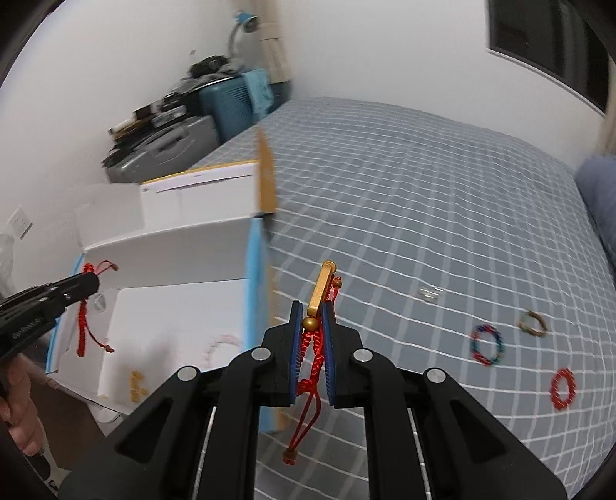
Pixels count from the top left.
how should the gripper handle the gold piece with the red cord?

Grip the gold part gently, keep the cord from snagging

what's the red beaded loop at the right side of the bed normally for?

Wearing on the wrist as a bracelet

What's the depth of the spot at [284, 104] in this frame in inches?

~40.1 inches.

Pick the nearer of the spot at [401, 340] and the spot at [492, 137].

The spot at [401, 340].

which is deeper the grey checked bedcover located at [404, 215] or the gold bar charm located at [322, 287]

The grey checked bedcover.

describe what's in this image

A wrist camera view of black gripper fingers at a gold charm on a red cord, over a grey checked bed with several bracelets on it and an open white box to the left.

